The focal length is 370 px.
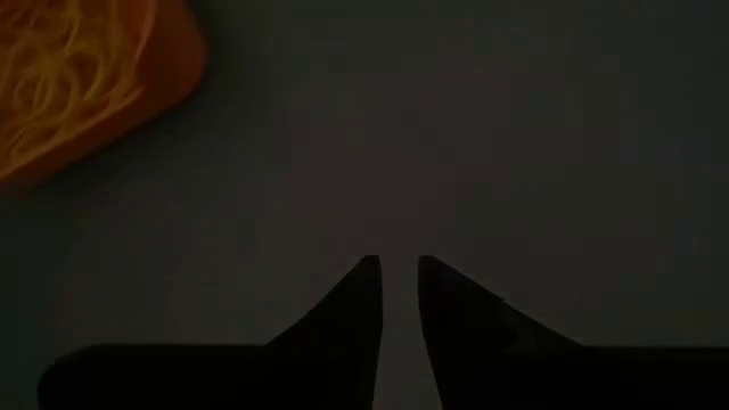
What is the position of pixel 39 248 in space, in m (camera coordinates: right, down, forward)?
(-0.185, 0.023, 0.205)

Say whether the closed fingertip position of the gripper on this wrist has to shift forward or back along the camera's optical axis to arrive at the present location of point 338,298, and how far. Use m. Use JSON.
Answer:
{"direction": "back", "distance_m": 0.034}

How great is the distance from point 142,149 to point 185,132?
0.085 ft

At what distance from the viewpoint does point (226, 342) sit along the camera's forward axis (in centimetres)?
19.5

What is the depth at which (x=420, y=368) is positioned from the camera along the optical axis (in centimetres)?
18.6

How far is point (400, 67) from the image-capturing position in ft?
0.61

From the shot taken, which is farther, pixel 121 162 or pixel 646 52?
pixel 121 162

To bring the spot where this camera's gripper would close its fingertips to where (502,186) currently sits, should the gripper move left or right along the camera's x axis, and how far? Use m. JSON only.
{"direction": "right", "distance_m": 0.056}

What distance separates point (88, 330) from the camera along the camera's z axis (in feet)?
0.67

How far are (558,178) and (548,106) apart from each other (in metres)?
0.04

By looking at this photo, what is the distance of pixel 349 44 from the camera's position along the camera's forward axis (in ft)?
0.62

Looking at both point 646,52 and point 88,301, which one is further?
point 88,301

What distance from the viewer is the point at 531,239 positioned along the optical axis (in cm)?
18.1

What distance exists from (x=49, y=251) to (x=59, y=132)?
0.07 m

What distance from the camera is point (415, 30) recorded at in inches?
7.29

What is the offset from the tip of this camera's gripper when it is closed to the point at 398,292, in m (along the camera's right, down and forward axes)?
(0.004, 0.024, 0.078)

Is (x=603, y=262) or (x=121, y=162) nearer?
(x=603, y=262)

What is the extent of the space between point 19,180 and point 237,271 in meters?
0.11

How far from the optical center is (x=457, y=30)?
0.601 ft

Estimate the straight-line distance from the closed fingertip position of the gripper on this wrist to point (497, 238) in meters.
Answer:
0.09

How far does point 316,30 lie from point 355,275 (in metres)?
0.15

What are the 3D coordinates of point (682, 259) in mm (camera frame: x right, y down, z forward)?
(150, 25, 174)

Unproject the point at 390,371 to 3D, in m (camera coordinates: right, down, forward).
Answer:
(0.011, 0.084, 0.187)

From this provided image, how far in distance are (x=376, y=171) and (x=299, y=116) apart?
0.05 metres

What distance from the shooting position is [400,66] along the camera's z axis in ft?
0.61
